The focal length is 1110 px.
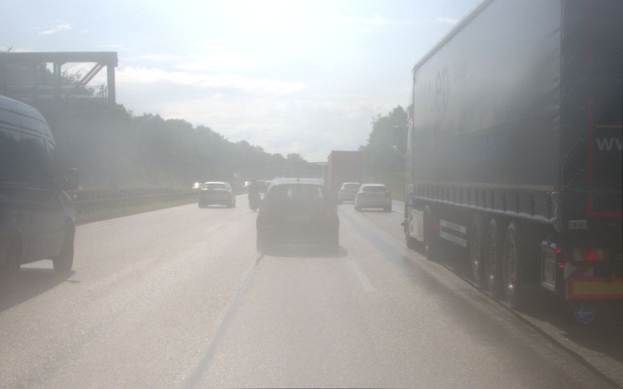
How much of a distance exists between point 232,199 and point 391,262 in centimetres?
4018

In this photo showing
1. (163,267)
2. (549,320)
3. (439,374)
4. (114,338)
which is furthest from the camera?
(163,267)

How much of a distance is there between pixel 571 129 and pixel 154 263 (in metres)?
11.8

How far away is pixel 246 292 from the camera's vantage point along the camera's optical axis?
15.4 meters

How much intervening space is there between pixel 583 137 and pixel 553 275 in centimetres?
270

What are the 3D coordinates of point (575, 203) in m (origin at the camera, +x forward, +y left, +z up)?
(10.21, -2.44, -0.11)

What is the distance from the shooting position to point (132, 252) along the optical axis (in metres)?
23.5

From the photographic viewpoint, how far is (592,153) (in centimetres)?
986

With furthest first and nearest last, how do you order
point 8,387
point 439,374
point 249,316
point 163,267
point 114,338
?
point 163,267
point 249,316
point 114,338
point 439,374
point 8,387

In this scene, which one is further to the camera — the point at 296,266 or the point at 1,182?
the point at 296,266

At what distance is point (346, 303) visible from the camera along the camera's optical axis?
14047mm

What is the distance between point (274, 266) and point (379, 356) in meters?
10.3

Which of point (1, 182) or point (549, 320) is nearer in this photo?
point (549, 320)

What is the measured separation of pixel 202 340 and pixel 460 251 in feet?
33.9

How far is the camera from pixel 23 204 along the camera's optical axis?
47.8 feet

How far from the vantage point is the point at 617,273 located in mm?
9973

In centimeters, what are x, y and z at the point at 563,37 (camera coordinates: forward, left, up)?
(1020, -233, 140)

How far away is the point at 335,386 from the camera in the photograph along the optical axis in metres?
8.44

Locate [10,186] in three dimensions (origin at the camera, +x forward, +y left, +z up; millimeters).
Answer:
(14011, 3765, 52)

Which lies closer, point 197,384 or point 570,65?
point 197,384

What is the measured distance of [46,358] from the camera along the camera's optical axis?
31.6ft

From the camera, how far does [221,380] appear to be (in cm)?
862

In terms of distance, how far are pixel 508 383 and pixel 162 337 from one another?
380cm
